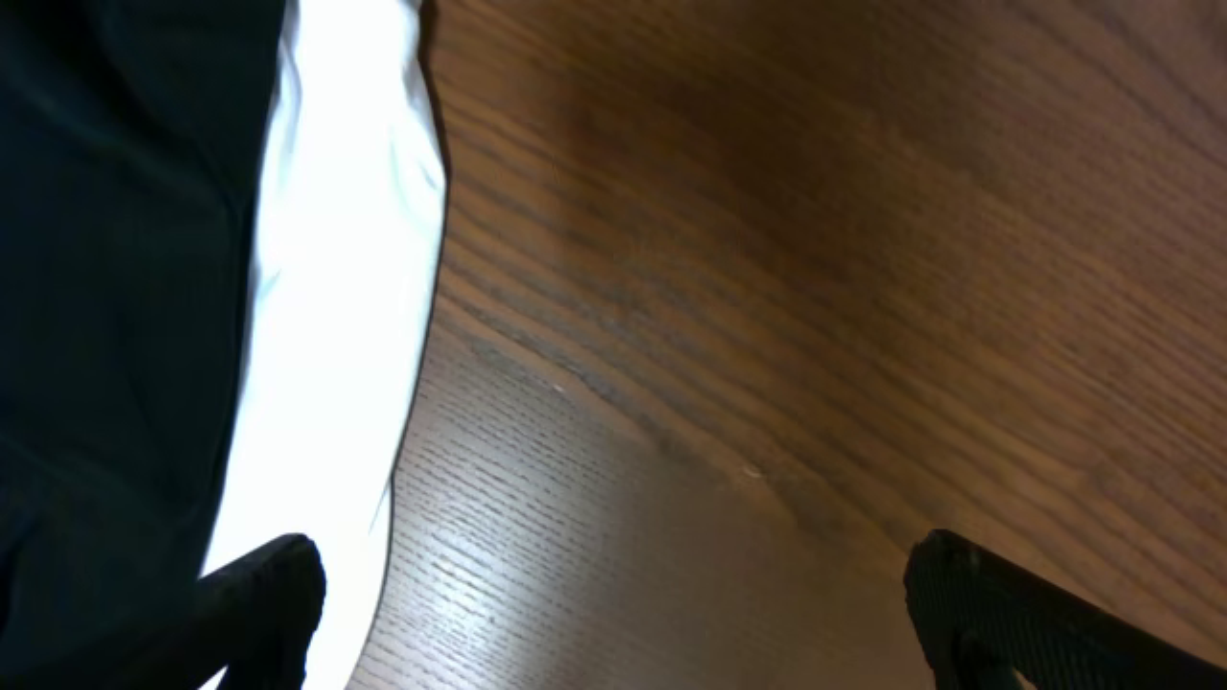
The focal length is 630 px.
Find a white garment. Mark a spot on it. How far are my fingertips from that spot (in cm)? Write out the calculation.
Where the fingertips would meet: at (611, 566), depth ≈ 9.5 cm
White garment: at (351, 183), depth ≈ 21.1 cm
Forward = object depth − fingertip depth = 21.1 − 9.5 = 11.6 cm
Right of the fingertips ≈ -8.9 cm
Down from the fingertips ≈ -8.9 cm
Straight-line distance = √(forward² + right² + down²) = √(11.6² + (-8.9)² + (-8.9)²) = 17.1 cm
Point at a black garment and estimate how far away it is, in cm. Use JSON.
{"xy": [135, 75], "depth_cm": 19.4}
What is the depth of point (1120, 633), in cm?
6.2
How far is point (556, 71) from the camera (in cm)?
21.7
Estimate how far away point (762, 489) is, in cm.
23.7
